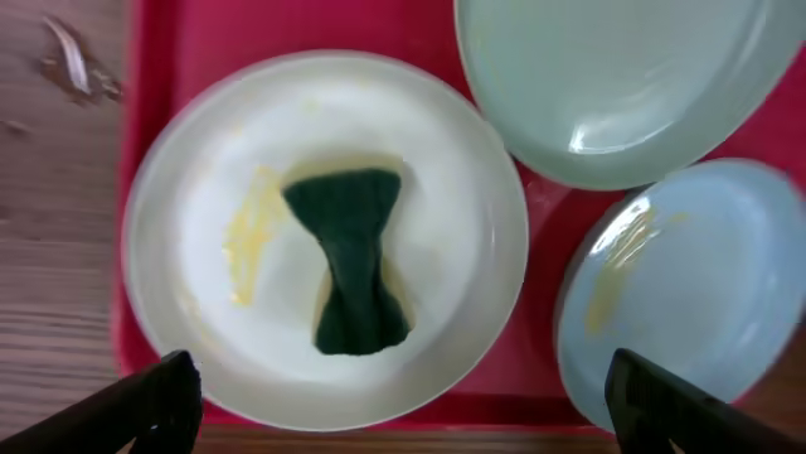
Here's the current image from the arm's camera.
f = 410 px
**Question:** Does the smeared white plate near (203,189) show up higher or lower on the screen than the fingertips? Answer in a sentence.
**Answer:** In the photo, the smeared white plate near (203,189) appears higher than the fingertips.

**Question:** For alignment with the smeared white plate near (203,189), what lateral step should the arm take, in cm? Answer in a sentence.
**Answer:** The lateral move that lines the hand up with the smeared white plate near (203,189) is 9.1 cm left.

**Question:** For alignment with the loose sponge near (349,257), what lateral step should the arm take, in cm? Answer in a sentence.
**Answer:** I need to move sideways to line up with the loose sponge near (349,257), and the move is 2.4 cm left.

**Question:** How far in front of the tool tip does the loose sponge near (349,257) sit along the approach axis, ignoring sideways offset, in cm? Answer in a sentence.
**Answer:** The fingertips would draw even with the loose sponge near (349,257) after a forward move of 8.6 cm.

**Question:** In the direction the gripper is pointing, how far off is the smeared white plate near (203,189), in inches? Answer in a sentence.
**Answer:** The gripper's remaining advance to be level with the smeared white plate near (203,189) is 4.1 in.

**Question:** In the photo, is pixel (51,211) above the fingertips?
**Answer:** Yes.

